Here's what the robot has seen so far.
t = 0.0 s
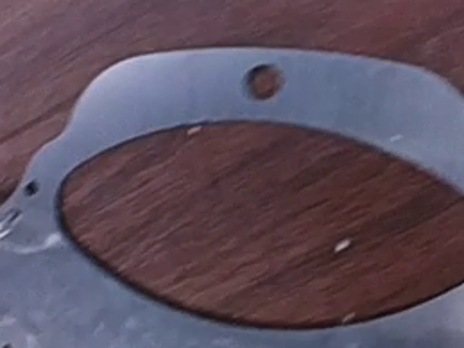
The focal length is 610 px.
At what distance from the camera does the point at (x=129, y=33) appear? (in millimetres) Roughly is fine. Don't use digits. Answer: One hundred sixty-six millimetres
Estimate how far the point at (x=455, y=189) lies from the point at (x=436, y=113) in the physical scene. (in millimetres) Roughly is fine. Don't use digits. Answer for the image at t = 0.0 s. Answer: Nineteen millimetres
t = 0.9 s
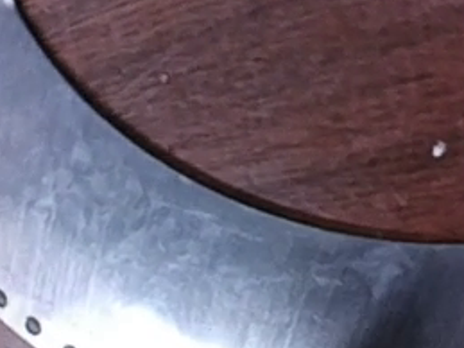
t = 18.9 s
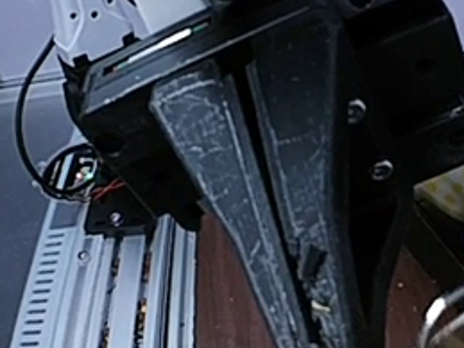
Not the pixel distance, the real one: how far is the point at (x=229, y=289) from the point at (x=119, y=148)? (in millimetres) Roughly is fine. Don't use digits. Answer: Three hundred forty-nine millimetres
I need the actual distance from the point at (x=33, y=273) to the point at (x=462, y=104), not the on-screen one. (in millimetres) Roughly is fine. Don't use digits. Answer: Four hundred sixty-seven millimetres
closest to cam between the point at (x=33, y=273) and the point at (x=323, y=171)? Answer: The point at (x=323, y=171)
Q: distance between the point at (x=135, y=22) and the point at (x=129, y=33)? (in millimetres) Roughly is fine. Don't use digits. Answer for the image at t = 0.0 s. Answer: Three millimetres
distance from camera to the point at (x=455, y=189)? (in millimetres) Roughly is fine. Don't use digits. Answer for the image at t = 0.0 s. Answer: One hundred thirty-seven millimetres
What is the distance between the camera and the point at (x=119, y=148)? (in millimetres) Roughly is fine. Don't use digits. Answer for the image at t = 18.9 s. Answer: One hundred fifty-eight millimetres
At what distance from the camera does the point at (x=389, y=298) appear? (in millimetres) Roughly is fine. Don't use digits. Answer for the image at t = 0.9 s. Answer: Ninety-five millimetres
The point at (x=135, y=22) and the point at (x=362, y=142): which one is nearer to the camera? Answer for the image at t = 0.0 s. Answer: The point at (x=362, y=142)
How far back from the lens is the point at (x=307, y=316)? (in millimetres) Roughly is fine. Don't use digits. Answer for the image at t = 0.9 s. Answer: One hundred one millimetres
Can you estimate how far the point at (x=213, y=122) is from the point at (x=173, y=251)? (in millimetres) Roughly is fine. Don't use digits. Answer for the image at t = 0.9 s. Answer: Twenty-four millimetres
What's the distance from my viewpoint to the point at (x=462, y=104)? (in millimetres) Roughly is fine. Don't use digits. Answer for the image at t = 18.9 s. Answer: One hundred sixty millimetres
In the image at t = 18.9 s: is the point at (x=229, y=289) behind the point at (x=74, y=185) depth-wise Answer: No
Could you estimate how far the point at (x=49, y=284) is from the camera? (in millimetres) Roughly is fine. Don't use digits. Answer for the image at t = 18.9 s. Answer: Five hundred twenty-five millimetres
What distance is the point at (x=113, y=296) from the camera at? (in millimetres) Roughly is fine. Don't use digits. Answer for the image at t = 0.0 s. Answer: One hundred sixty-two millimetres
